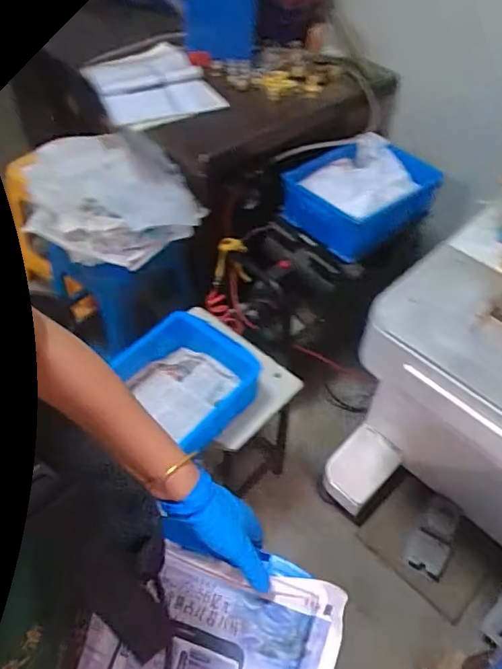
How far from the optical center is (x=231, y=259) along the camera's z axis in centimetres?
134.2

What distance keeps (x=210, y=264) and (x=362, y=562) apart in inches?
33.61

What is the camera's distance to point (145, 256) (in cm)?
123.7

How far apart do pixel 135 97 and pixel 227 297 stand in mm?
533

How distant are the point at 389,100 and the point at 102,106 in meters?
0.802

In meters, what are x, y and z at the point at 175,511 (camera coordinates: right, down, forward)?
(-0.069, 0.161, 0.485)

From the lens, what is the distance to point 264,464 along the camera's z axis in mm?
1456

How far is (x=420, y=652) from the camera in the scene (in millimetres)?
1199

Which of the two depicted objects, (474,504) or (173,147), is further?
(474,504)

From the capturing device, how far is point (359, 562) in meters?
1.333

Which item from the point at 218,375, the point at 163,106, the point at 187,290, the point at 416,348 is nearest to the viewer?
the point at 416,348

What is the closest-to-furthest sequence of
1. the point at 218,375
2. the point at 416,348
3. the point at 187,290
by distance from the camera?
1. the point at 416,348
2. the point at 218,375
3. the point at 187,290

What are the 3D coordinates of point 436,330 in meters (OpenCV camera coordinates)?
(0.309, -0.007, 0.892)

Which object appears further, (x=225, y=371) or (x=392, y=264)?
(x=392, y=264)

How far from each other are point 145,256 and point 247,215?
28.9 cm

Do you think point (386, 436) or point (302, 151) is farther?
point (386, 436)

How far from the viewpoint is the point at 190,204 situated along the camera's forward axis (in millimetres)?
1306

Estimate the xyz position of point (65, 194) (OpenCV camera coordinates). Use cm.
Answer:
(-44.8, -33.7, 129.1)

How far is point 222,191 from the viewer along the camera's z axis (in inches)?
52.24

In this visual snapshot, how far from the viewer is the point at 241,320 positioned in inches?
53.76

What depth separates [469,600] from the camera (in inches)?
49.05

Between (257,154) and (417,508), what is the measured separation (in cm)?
96.0

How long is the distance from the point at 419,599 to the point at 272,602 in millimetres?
922
